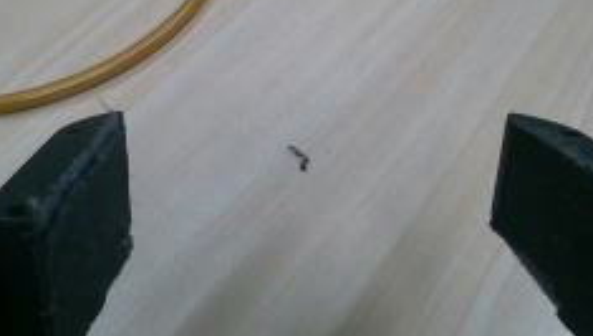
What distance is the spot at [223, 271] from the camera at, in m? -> 0.140 m
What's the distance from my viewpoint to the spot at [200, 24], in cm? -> 17.7 cm
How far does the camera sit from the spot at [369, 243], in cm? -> 14.5 cm
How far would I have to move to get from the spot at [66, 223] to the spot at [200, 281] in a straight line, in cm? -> 7.0 cm
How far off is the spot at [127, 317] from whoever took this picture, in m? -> 0.133 m
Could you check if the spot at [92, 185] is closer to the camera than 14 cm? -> yep
